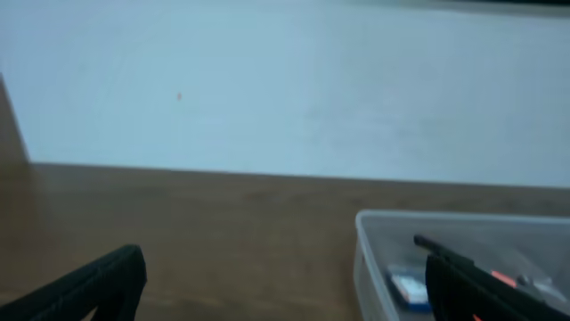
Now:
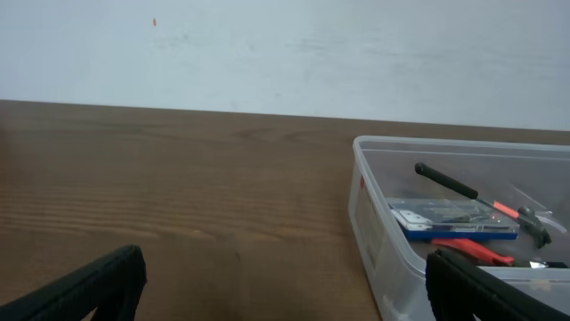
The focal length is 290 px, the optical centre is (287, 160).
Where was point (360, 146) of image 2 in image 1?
[361, 221]
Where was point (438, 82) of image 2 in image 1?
[437, 145]
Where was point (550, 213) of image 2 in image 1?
[550, 280]
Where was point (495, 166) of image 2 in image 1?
[491, 236]
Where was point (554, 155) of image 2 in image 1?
[545, 227]
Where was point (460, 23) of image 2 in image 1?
[453, 95]
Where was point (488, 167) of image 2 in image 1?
[484, 237]
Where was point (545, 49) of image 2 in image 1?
[535, 116]
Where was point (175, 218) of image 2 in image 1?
[193, 286]
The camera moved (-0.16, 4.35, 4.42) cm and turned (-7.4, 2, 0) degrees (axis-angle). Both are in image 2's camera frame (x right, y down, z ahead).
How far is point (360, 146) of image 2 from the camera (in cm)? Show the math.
Match in image 1: (361, 221)
Lens distortion: small
With the camera's turn undone = (361, 221) rotated by (7.4, -2, 0) degrees = (349, 182)
Shift in y = 182 − 146 = 36 px
Pixels from centre = 182 − 160 = 22 px
Depth = (focal length × move down − pixels from centre × move ahead) ÷ shift = (290 × 4.35 − 22 × 4.42) ÷ 36 = (1261.5 − 97.24) ÷ 36 = 1164.26 ÷ 36 = 32.3 cm
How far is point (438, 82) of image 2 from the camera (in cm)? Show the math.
Match in image 1: (437, 145)
Lens distortion: small
With the camera's turn undone = (437, 145) rotated by (7.4, -2, 0) degrees = (427, 108)
Shift in y = 108 − 82 = 26 px
Pixels from centre = 108 − 160 = -52 px
Depth = (focal length × move down − pixels from centre × move ahead) ÷ shift = (290 × 4.35 − (-52) × 4.42) ÷ 26 = (1261.5 − (-229.84)) ÷ 26 = 1491.34 ÷ 26 = 57.4 cm
